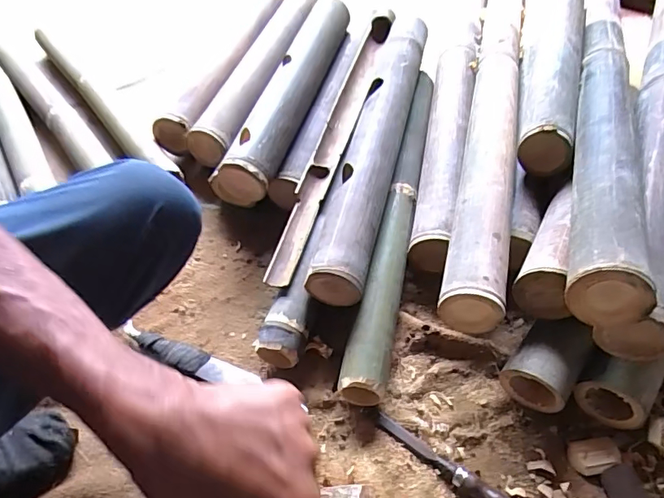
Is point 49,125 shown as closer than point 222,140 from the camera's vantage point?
No

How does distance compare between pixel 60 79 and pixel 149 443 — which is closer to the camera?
pixel 149 443

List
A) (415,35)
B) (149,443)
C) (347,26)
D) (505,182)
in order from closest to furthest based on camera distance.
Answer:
(149,443) < (505,182) < (415,35) < (347,26)

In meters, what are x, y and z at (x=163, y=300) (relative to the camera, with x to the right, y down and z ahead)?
(-0.244, 0.079, 0.716)

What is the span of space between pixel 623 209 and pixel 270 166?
0.462m

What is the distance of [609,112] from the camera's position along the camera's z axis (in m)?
0.623

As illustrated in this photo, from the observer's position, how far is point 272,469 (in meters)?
0.257

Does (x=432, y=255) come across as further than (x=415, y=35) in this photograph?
No

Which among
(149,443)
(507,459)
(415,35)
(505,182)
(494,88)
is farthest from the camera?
(415,35)

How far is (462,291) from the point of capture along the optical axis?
51.5 cm

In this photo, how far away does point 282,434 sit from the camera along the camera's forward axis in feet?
0.893

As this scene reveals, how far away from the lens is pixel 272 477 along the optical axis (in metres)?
0.255

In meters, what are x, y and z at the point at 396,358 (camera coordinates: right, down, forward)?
(0.086, 0.145, 0.621)

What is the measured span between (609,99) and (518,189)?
15.8 cm

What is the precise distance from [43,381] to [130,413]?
56 millimetres

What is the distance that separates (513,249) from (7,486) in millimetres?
667

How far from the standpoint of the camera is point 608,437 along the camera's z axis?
529 millimetres

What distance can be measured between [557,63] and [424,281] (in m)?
0.393

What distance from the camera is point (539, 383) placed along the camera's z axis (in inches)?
20.70

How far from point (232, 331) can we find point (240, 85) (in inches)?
18.83

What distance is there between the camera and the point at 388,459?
0.537 metres

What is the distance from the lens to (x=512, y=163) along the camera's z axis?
2.284 ft

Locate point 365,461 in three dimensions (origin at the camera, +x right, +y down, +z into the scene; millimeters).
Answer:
(39, 243, 530)
